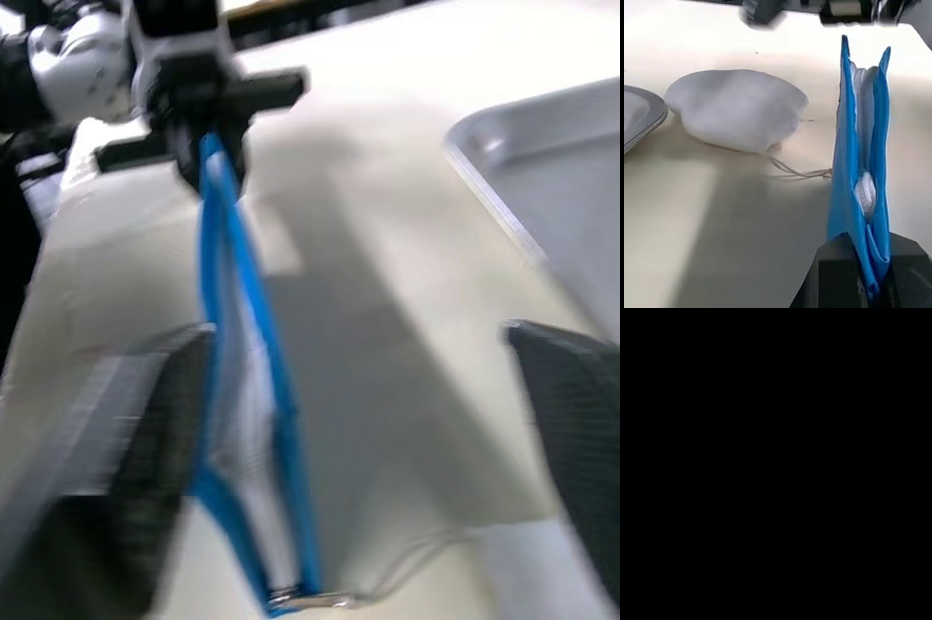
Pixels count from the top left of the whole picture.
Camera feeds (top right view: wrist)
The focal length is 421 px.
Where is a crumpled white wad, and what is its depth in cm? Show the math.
Location: (735, 108)
Opposite edges: (665, 92), (799, 122)
Size in pixels = sqrt((799 - 665)**2 + (122 - 92)**2) = 137 px
Real size ~ 9.2 cm
Depth = focal length * real size / size in pixels = 421 * 9.2 / 137 = 28.3 cm
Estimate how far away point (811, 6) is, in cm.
24.8
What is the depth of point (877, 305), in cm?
7.4
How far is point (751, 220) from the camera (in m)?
0.217
